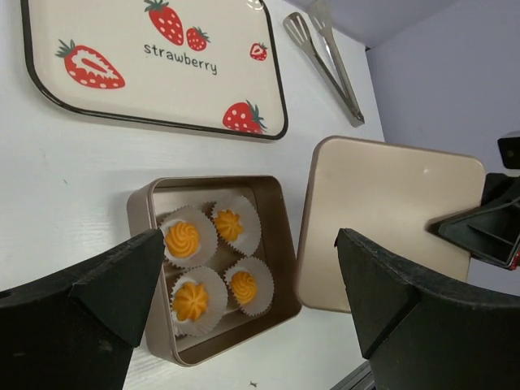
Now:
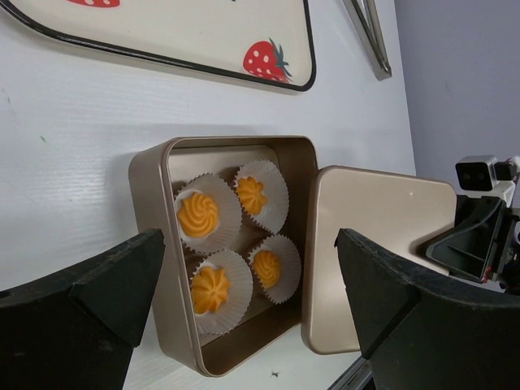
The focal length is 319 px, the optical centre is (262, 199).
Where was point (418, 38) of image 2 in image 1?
[391, 89]
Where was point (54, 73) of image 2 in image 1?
[75, 136]
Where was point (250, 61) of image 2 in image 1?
[229, 118]
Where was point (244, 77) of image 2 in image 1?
[223, 131]
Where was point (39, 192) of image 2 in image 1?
[60, 219]
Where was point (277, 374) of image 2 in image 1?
[255, 385]
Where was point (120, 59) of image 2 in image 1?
[124, 123]
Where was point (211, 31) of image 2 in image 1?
[196, 98]
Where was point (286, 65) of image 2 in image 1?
[261, 119]
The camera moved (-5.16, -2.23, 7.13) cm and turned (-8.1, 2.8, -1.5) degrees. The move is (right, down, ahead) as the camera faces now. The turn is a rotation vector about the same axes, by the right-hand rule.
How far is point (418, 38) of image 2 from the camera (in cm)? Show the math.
Same point in image 1: (391, 89)
Lens distortion: small
With the camera's turn undone = (391, 89) rotated by (8.1, -2.8, 1.5) degrees = (384, 42)
Shift in x = 384 − 418 = -34 px
Pixels from centre = 384 − 262 = 122 px
Depth = (focal length × move right − pixels from centre × move ahead) ÷ shift = (319 × (-5.16) − 122 × 7.13) ÷ (-34) = (-1646.04 − 869.86) ÷ (-34) = -2515.9 ÷ (-34) = 74.0 cm
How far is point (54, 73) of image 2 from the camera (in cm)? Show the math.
Same point in image 1: (75, 136)
Lens distortion: small
With the camera's turn undone = (75, 136) rotated by (8.1, -2.8, 1.5) degrees = (48, 79)
Shift in x = 48 − 54 = -6 px, too small to triangulate
Depth ≈ 22.2 cm
